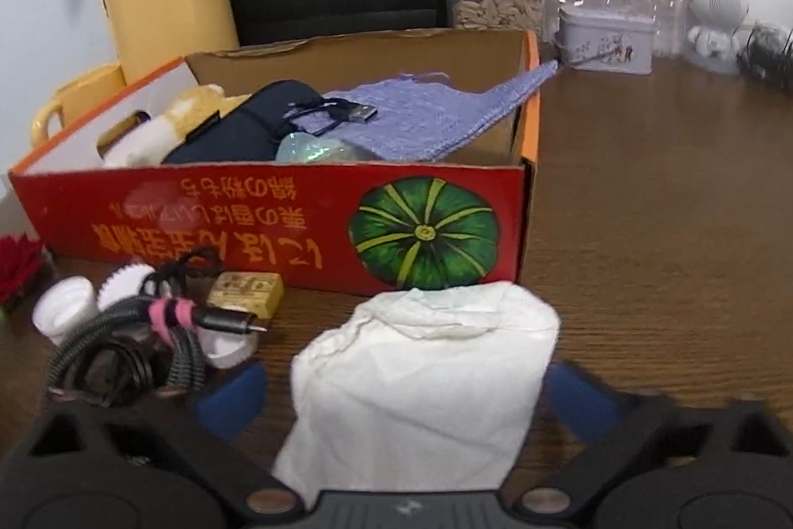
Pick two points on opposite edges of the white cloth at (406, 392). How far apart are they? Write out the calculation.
True size ~ 7.5 cm
Endpoints: (293, 402), (541, 381)
Size in pixels = sqrt((541 - 293)**2 + (402 - 381)**2) = 249 px
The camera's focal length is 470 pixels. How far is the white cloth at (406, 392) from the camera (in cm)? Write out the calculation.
Depth = focal length * true size / size in pixels = 470 * 7.5 / 249 = 14.2 cm
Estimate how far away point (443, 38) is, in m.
0.341
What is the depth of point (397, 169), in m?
0.163
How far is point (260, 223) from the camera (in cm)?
19.5
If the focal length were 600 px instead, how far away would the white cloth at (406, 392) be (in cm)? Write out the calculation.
Depth = focal length * true size / size in pixels = 600 * 7.5 / 249 = 18.1 cm
